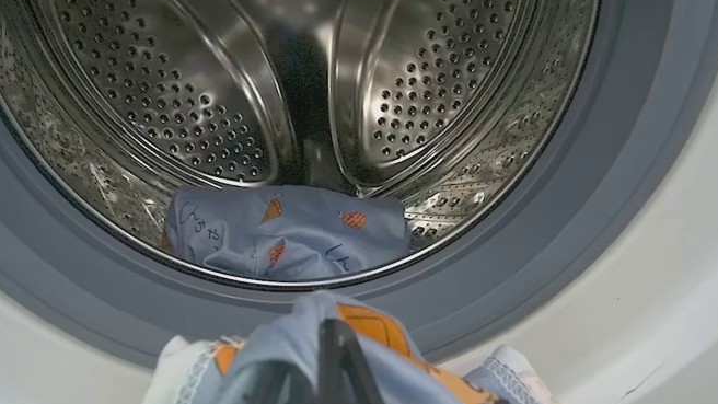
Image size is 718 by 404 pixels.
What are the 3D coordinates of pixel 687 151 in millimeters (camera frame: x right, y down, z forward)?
(137, -20, 233)

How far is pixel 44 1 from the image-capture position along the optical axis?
45.3 centimetres

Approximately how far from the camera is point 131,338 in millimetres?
245

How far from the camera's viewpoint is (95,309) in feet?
0.772

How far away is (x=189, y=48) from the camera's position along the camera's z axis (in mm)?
491

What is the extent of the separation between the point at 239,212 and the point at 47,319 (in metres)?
0.161

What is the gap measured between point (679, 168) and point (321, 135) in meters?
0.348

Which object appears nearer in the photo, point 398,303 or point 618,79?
point 618,79

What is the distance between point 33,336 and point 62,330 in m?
0.014

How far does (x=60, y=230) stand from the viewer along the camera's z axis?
0.815 feet

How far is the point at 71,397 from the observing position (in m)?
0.253

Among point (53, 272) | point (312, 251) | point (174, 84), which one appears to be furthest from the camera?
point (174, 84)

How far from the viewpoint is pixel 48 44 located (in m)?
0.470

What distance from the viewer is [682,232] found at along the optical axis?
0.829 ft

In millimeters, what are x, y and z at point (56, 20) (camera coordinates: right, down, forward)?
(-261, -157, 461)

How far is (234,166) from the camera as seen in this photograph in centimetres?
54.2

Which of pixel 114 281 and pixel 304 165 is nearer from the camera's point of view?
pixel 114 281

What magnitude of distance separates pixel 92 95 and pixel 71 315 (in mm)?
328

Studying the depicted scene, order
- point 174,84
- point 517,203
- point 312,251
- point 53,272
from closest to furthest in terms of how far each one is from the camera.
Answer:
1. point 53,272
2. point 517,203
3. point 312,251
4. point 174,84

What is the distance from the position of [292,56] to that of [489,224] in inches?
11.37

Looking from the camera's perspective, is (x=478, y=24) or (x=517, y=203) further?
(x=478, y=24)

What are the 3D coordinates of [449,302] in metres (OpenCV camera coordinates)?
(0.045, 0.051, 0.267)

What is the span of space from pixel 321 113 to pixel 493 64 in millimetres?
169
